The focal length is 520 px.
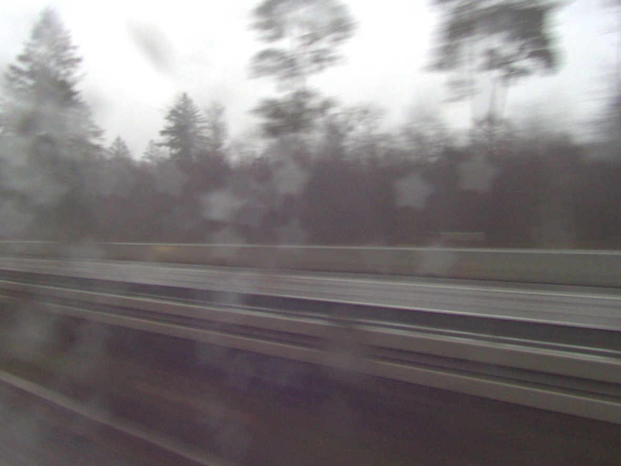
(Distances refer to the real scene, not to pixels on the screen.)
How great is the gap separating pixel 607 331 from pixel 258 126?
35.9 meters

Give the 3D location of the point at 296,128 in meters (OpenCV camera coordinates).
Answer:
(-1.03, -6.84, 35.39)

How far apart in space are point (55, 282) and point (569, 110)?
24290mm

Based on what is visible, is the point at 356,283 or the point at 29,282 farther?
the point at 29,282

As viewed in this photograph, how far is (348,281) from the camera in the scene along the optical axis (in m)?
3.77

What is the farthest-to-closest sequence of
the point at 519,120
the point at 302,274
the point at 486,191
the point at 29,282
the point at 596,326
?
1. the point at 519,120
2. the point at 486,191
3. the point at 29,282
4. the point at 302,274
5. the point at 596,326

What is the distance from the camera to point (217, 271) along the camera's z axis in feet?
15.0

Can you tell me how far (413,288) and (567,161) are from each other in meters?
25.0

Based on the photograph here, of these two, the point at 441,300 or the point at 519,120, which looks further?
the point at 519,120

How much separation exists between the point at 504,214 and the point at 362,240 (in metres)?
26.4

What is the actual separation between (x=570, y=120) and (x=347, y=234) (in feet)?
81.0

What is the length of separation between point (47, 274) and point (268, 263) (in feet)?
16.6

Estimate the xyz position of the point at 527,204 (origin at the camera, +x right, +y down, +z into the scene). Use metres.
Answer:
(10.72, -1.38, 27.35)

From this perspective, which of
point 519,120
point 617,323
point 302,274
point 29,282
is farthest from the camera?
point 519,120

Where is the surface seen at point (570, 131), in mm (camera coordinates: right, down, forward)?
(11812, -4547, 25336)

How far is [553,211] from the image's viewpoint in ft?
89.4

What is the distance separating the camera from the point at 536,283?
10.2ft

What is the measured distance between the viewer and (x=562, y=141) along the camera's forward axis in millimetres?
25748

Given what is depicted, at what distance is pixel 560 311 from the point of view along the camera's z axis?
3.53 metres

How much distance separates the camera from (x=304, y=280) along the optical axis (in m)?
4.01

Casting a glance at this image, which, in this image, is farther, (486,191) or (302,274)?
(486,191)

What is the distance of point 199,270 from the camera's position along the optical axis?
15.3 feet

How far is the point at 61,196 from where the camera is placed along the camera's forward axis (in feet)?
196
